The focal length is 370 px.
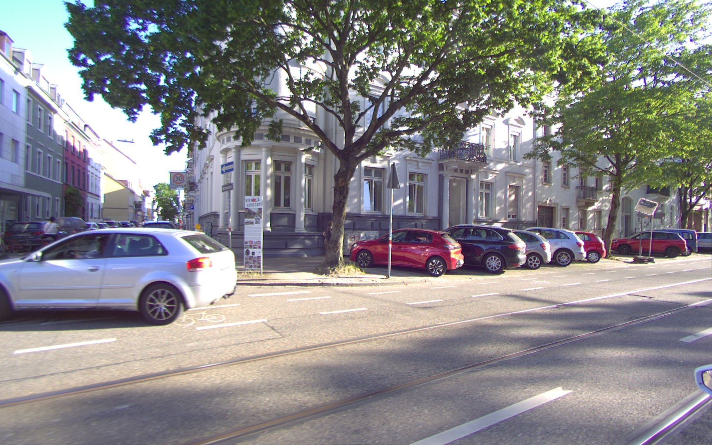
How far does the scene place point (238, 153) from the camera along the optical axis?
15.8 metres

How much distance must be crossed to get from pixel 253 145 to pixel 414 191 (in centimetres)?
868

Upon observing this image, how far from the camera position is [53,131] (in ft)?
110

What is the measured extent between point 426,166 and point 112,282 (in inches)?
657

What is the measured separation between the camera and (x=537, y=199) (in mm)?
25779

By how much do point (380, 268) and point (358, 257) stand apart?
1.45 m

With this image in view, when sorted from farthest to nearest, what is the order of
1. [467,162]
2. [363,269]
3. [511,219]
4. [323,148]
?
[511,219], [467,162], [323,148], [363,269]

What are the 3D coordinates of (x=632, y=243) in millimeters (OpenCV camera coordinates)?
(18406, 1180, 24568)

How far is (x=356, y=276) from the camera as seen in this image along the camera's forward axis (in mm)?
10050

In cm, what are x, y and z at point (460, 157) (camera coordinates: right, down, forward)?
(551, -353, 1977)

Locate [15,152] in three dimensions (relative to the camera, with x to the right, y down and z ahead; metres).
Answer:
(-23.95, -4.88, 25.50)

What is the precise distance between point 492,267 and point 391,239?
3.96 metres

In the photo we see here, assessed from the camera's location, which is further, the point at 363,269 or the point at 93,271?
the point at 363,269

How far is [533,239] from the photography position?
15.0 meters

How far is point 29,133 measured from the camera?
91.0 feet

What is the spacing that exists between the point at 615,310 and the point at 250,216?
8758 millimetres

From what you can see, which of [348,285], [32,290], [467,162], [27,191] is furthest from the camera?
[27,191]

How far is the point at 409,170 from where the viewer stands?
22.5 metres

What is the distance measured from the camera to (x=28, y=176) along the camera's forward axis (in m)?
27.7

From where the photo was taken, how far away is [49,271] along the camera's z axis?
17.9ft

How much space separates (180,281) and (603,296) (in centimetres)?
843

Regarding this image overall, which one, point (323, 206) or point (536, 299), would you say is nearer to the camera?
point (536, 299)

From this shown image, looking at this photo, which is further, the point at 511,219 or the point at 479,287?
the point at 511,219
